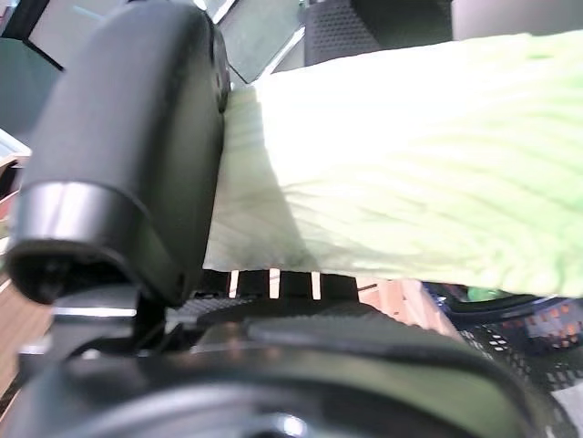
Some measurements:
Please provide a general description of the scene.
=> A pale green, fabric-like item extends across the upper right of the view and is brightly lit, with a shadow across its left part. Black mechanical parts occupy the left side and the bottom of the view. A dark perforated container is partly visible at the lower right, and brown surfaces can be seen in the background.
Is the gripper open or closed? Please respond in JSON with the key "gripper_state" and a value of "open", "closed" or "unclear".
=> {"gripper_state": "unclear"}
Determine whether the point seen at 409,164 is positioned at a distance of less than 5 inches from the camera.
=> yep
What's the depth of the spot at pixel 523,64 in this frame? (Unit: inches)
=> 2.8
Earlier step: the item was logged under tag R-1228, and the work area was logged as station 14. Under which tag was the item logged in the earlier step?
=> The item was logged under tag R-1228.
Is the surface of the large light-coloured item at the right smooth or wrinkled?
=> The surface of the item is wrinkled.
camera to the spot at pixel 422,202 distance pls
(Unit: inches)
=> 3.0
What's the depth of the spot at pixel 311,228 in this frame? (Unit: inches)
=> 3.5
